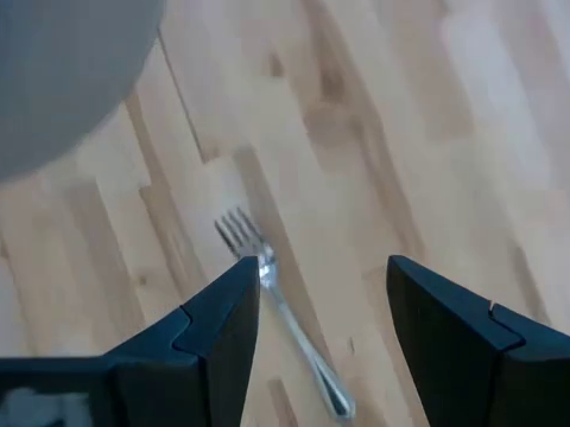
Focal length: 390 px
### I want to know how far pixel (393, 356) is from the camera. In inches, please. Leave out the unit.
12

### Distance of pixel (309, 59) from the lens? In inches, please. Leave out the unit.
12

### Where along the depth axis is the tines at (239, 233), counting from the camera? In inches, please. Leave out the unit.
12

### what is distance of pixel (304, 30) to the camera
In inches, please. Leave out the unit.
12

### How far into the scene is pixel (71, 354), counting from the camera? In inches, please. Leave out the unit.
12

